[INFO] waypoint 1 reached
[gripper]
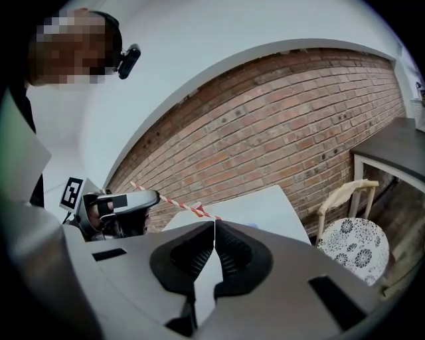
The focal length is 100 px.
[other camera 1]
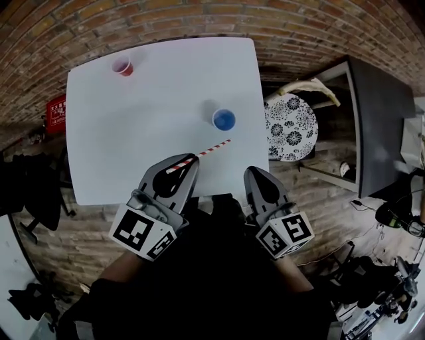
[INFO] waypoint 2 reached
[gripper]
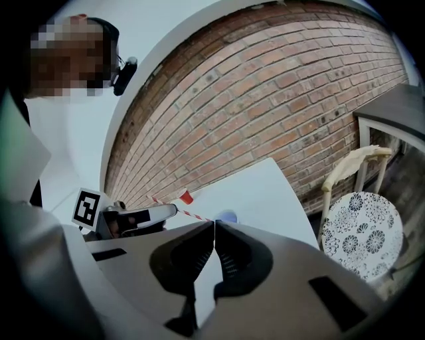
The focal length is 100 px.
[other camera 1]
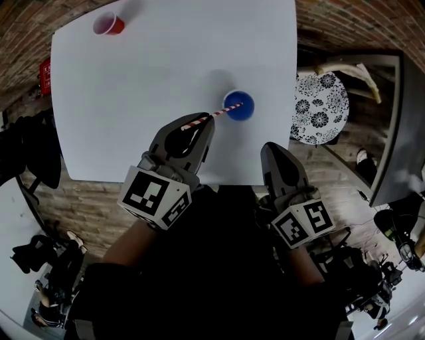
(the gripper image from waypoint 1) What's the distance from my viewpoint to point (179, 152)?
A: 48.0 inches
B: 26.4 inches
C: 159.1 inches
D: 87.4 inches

B

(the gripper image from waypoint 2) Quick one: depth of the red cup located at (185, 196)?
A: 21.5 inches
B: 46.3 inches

A

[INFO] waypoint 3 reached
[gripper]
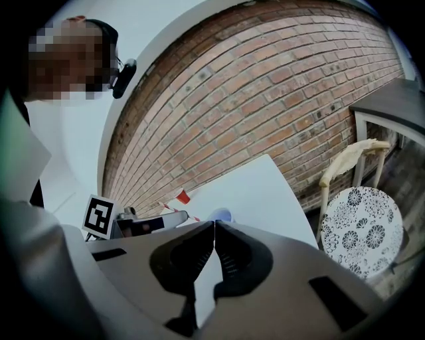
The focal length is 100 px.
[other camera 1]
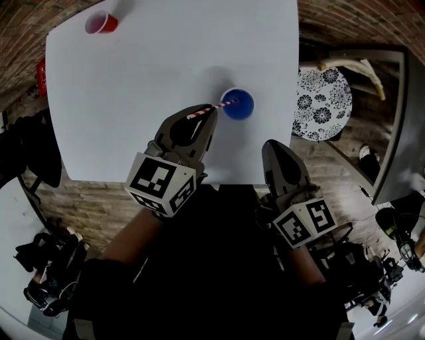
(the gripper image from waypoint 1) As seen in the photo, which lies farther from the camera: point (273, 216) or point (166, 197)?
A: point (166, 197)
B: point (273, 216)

A

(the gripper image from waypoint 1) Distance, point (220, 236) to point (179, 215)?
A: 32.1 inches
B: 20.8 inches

A

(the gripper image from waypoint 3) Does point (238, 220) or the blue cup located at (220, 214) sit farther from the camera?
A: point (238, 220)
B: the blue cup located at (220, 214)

A

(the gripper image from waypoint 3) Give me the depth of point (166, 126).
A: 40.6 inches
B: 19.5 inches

B

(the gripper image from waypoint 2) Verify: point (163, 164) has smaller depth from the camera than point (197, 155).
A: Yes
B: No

B

